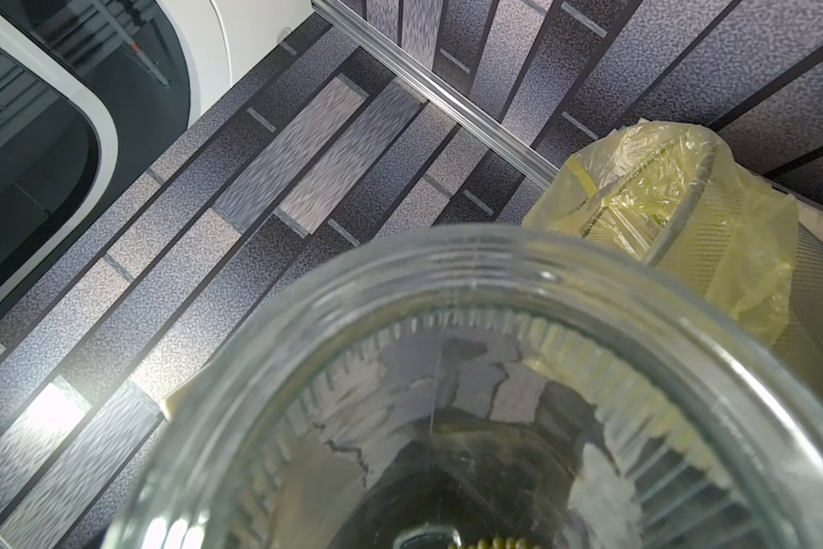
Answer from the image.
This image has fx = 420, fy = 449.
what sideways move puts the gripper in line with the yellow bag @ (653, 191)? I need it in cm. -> 23.9 to the right
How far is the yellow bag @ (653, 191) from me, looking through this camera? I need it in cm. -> 45.1
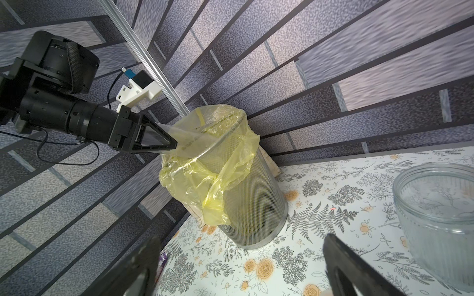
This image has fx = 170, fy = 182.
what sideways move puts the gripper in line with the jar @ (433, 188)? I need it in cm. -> 22.3 to the right
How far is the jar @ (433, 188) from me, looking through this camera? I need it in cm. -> 19.1
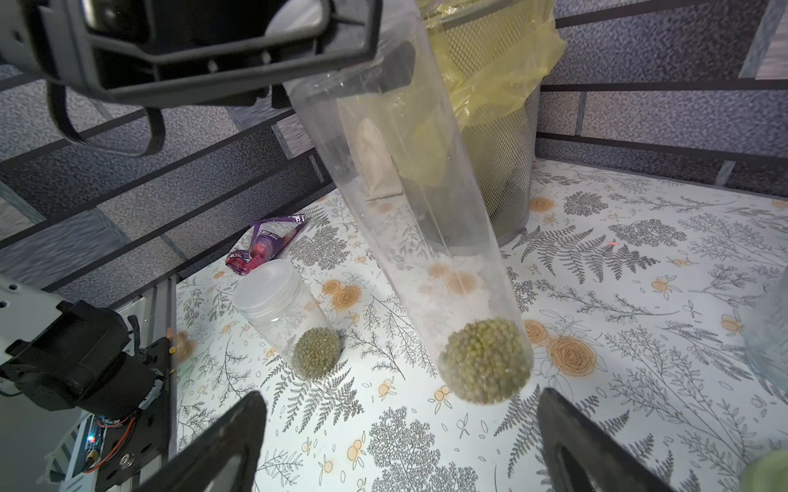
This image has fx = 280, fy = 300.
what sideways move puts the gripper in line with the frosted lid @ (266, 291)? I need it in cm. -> 12.9 to the left
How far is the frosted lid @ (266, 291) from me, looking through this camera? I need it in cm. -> 26.7
